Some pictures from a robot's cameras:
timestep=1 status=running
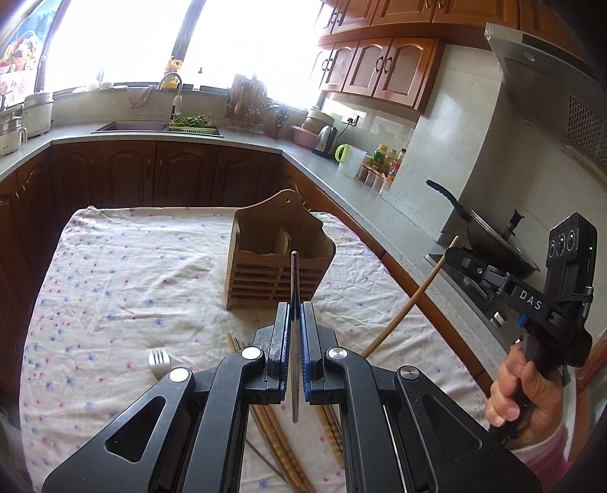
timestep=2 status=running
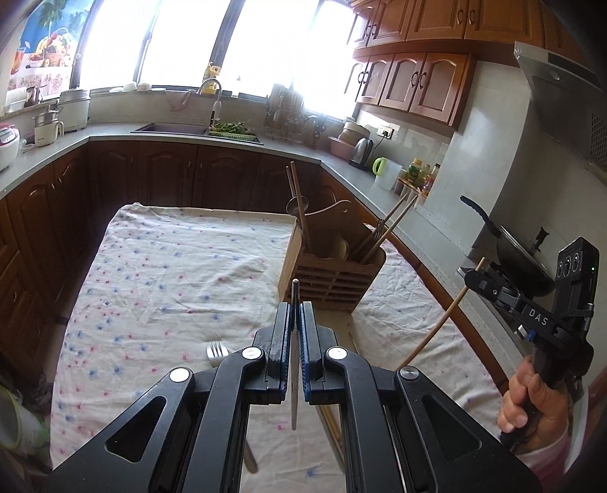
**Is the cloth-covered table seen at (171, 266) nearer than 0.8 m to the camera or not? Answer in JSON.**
{"estimate": true}

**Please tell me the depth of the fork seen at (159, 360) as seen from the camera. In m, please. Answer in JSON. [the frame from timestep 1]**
{"estimate_m": 0.24}

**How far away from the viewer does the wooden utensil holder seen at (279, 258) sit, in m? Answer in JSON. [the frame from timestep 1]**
{"estimate_m": 0.32}

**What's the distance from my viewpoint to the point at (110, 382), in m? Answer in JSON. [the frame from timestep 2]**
{"estimate_m": 0.19}

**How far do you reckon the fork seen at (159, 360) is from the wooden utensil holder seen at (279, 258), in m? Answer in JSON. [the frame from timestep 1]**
{"estimate_m": 0.21}

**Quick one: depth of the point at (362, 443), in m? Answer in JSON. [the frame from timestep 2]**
{"estimate_m": 0.04}

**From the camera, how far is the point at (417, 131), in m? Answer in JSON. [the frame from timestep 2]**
{"estimate_m": 1.26}

